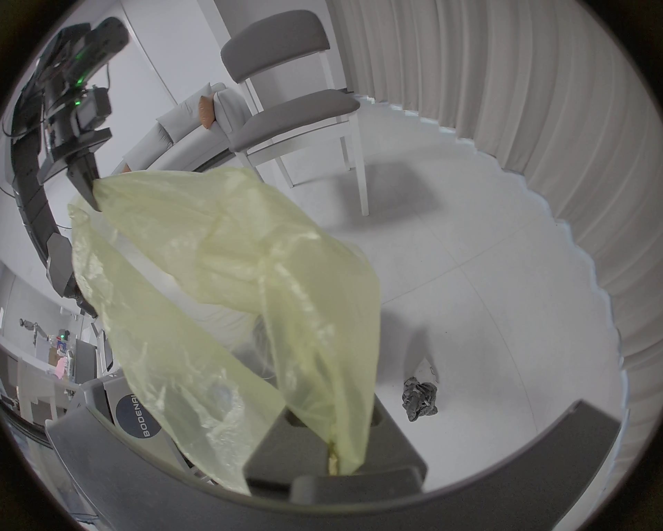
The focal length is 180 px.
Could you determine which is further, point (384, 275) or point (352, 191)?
point (352, 191)

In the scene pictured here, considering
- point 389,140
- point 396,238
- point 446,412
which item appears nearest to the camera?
point 446,412

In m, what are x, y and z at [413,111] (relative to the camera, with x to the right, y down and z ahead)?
(0.740, -1.381, 1.203)

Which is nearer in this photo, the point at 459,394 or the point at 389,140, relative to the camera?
the point at 459,394

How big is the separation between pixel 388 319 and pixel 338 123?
593 mm

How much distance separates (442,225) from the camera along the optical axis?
0.632 m

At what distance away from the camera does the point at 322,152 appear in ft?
3.593

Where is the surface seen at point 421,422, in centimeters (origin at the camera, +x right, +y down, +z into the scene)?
(25.2, 43.6, 36.8)

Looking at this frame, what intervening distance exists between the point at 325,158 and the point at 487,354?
4.125 feet

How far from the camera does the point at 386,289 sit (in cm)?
57.6

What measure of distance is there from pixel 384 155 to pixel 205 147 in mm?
1633

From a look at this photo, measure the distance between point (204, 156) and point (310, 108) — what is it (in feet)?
5.501

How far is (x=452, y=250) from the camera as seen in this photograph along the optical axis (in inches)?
22.70

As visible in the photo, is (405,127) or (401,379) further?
(405,127)

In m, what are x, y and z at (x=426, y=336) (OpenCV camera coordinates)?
(0.286, 0.210, 0.478)

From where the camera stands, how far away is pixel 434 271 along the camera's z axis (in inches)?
22.07

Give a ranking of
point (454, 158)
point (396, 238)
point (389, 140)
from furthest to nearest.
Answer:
1. point (389, 140)
2. point (454, 158)
3. point (396, 238)

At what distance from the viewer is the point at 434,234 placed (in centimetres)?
62.3

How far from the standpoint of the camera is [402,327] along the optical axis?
50.8 cm

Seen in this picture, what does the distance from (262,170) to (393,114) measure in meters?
1.255

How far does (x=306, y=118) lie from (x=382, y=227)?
0.472 m

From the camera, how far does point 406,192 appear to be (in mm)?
755

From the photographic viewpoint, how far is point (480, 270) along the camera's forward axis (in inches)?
20.31
